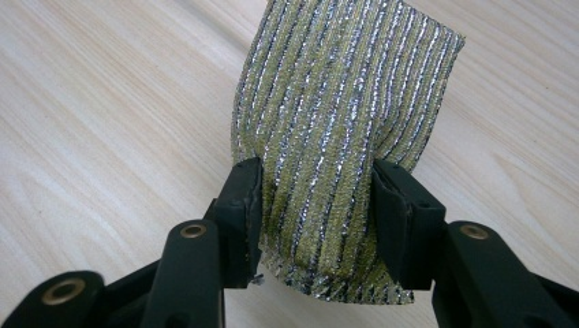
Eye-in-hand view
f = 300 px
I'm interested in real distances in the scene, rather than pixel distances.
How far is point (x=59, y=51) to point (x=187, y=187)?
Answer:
The distance is about 0.126 m.
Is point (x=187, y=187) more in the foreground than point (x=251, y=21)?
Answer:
Yes.
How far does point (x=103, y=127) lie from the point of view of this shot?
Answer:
Looks like 0.177 m.
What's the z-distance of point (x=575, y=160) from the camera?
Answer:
I'd estimate 0.185 m.
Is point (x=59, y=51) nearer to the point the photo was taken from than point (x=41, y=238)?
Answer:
No.
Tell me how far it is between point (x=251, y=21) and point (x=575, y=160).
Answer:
Around 0.227 m, point to point.
